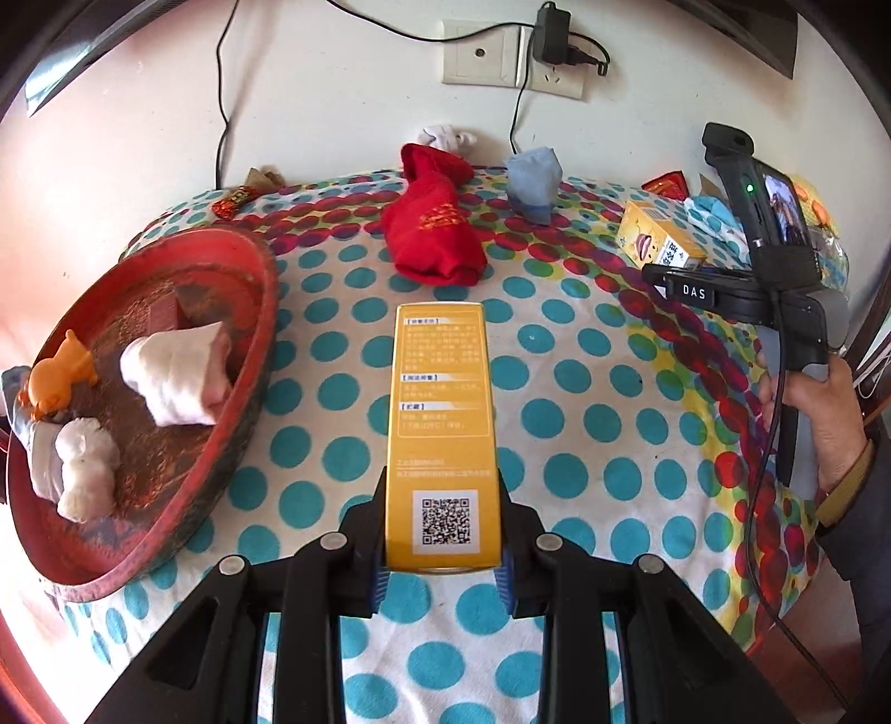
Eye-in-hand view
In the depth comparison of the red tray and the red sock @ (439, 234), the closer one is the red tray.
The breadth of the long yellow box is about 1.1 in.
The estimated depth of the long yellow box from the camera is 3.7 in.
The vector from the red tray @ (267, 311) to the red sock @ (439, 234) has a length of 4.5 in.
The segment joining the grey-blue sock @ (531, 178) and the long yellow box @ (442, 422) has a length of 10.6 in.
